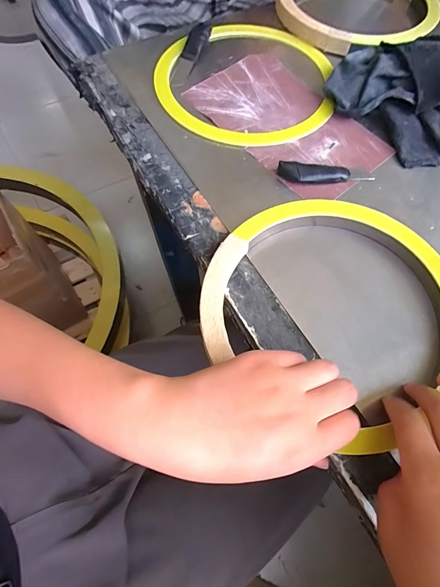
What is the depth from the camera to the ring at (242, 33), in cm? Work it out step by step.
Edge pixels: (153, 71), (331, 71)
Real size parallel to the image plane ≈ 21.9 cm
Apparent size = 331 − 153 = 178 px
Focal length ≈ 310 px
Depth = focal length × real size / apparent size = 310 × 21.9 / 178 = 38.1 cm
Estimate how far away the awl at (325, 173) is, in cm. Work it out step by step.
Edge pixels: (276, 169), (373, 180)
Real size parallel to the image plane ≈ 10.4 cm
Apparent size = √((373 − 276)² + (180 − 169)²) = 98 px
Depth = focal length × real size / apparent size = 310 × 10.4 / 98 = 32.9 cm
